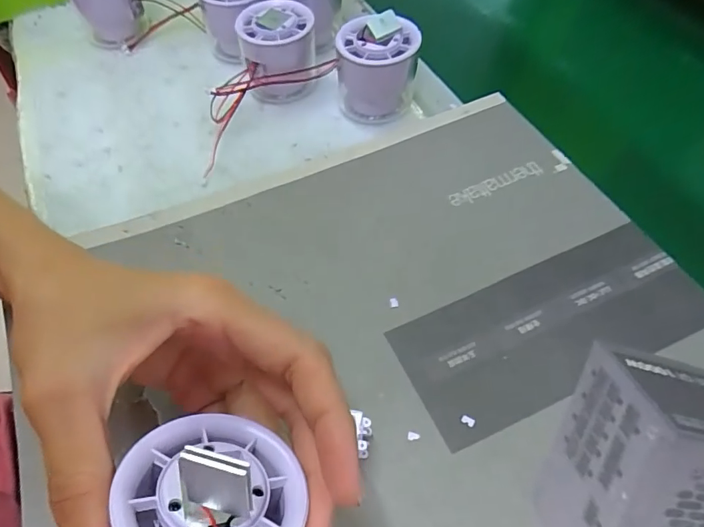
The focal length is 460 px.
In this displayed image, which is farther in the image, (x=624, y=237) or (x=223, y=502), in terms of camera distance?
(x=624, y=237)

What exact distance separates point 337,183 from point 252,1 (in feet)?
0.57

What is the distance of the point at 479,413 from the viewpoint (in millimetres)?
235

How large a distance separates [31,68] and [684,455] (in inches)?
21.49

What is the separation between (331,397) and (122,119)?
0.32 meters

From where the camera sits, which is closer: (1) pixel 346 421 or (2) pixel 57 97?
(1) pixel 346 421

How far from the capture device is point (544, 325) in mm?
260

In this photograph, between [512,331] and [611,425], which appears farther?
[512,331]

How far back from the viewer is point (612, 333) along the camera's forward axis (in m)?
0.26

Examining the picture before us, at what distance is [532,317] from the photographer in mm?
262

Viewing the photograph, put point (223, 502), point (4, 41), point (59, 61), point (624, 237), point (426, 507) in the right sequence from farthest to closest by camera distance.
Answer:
1. point (4, 41)
2. point (59, 61)
3. point (624, 237)
4. point (426, 507)
5. point (223, 502)

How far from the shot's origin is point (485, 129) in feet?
1.11

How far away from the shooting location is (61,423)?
0.433 ft

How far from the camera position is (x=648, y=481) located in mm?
216

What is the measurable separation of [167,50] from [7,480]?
37.8cm

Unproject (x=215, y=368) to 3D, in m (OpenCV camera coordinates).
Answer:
(-0.053, 0.040, 0.172)

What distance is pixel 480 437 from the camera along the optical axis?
0.23 meters

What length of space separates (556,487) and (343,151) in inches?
9.44

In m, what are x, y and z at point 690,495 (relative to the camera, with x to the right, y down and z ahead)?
(0.150, 0.104, 0.213)

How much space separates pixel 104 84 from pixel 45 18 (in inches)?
5.68

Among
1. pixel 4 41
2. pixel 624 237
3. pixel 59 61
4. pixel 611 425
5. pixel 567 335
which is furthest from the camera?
pixel 4 41

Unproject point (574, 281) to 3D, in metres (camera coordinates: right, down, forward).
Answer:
(0.126, 0.011, 0.273)

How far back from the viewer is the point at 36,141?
350 millimetres
